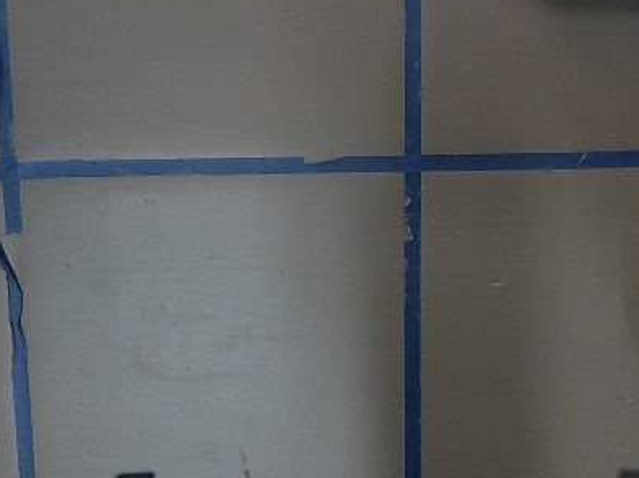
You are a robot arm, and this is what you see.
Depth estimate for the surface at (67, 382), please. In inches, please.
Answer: 18.3 inches
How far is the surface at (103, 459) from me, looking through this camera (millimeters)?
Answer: 472 millimeters
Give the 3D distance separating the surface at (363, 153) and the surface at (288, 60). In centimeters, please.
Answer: 7.0 centimeters
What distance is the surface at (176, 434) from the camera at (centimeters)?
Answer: 46.9 centimeters
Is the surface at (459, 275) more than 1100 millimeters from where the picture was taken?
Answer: no
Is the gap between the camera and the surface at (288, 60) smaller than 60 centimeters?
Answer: yes
